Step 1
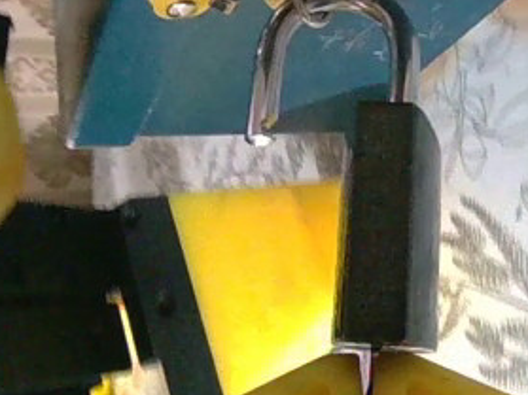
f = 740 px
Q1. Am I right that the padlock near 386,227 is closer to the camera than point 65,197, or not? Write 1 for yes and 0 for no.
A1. 1

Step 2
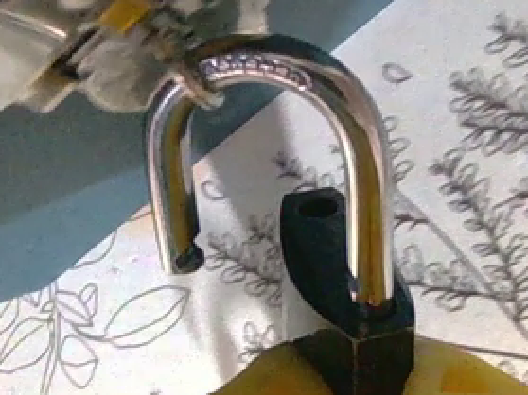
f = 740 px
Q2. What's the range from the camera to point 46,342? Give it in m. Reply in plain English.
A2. In camera coordinates, point 46,342 has a depth of 0.150 metres.

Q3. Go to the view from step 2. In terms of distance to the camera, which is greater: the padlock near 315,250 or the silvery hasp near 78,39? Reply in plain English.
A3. Of the padlock near 315,250 and the silvery hasp near 78,39, the camera is farther from the padlock.

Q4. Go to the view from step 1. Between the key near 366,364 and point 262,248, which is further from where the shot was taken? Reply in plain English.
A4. For point 262,248 versus the key near 366,364, the deeper object is point 262,248.

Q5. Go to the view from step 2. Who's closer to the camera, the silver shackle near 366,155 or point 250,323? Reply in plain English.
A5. When the silver shackle near 366,155 and point 250,323 are compared by distance to the camera, the closer is the silver shackle near 366,155.

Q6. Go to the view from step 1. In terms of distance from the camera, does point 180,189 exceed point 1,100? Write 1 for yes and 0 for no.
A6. 1

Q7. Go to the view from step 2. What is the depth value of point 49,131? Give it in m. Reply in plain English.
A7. From where the picture was taken, point 49,131 is about 0.081 metres away.

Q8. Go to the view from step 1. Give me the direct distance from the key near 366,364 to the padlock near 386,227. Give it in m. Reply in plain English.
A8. Taking depth into account, the key near 366,364 and the padlock near 386,227 are 0.017 metres apart.

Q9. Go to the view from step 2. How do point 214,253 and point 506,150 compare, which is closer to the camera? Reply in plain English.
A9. Between point 214,253 and point 506,150, the one more in the foreground is point 506,150.

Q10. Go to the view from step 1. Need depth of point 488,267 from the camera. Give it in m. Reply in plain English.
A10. The scene depth at point 488,267 is 0.150 metres.

